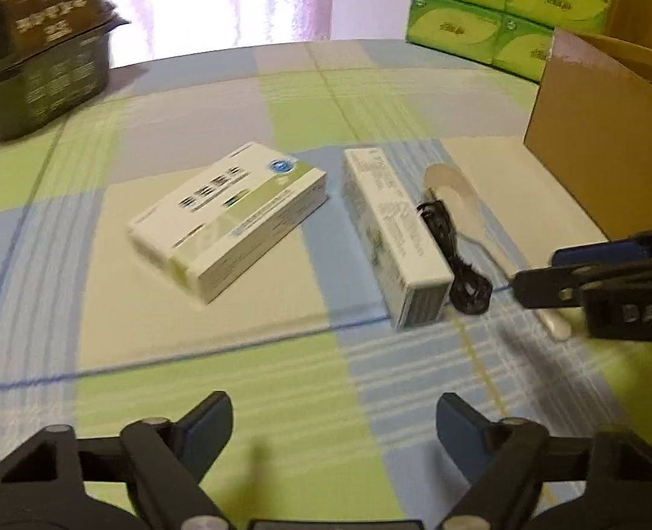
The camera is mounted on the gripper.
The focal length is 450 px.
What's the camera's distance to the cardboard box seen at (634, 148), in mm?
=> 258
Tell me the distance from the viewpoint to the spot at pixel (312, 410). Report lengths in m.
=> 0.206
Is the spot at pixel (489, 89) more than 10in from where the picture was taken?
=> yes
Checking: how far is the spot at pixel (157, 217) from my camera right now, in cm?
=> 26.0
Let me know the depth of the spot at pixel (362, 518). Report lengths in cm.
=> 17.0
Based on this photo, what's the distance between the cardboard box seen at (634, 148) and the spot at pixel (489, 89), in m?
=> 0.262
